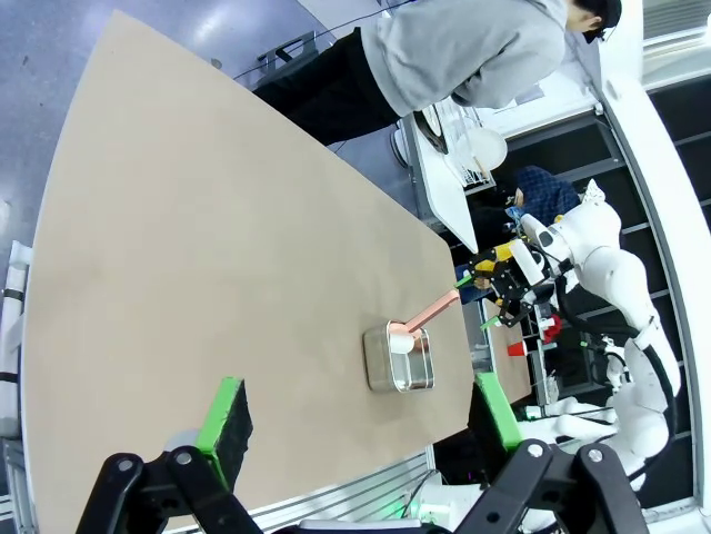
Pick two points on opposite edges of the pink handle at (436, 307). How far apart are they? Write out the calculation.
Physical size ≈ 11.6 cm
Edge pixels: (407, 329), (458, 292)
Size in the image = √((458 − 407)² + (329 − 292)²) = 63 px
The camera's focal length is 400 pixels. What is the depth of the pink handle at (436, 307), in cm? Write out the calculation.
Depth = focal length × physical size ÷ size in the image = 400 × 11.6 ÷ 63 = 73.7 cm
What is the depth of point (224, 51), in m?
1.833
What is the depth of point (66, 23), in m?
1.016
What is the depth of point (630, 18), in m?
2.661
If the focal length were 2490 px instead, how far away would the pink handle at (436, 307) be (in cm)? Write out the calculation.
Depth = focal length × physical size ÷ size in the image = 2490 × 11.6 ÷ 63 = 458.5 cm
